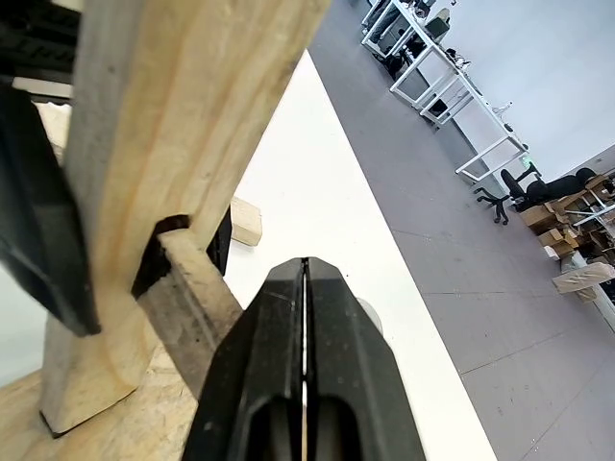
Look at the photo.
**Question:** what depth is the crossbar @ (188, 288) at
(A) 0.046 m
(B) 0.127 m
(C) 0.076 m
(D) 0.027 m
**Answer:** C

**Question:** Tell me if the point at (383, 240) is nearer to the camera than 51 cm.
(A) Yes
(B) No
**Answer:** A

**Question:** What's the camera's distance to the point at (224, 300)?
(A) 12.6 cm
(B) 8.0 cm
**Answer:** B

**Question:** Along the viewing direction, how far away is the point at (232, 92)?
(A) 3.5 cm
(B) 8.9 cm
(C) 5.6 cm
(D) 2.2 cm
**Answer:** C

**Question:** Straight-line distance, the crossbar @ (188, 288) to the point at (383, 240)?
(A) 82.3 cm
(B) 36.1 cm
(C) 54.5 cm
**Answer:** B

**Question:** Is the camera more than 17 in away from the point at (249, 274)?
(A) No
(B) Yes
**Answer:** A

